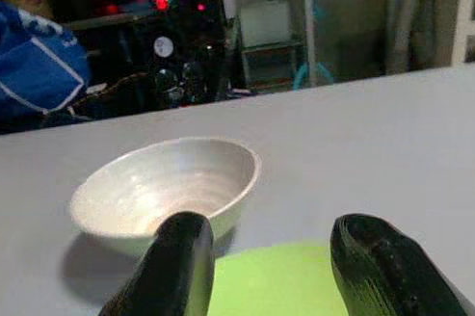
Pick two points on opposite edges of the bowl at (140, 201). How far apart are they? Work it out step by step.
Physical size ≈ 15.2 cm
Opposite edges: (72, 218), (259, 173)
Apparent size = √((259 - 72)² + (218 - 173)²) = 192 px
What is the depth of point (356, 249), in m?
0.084
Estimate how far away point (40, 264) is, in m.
0.346
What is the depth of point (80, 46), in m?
0.954
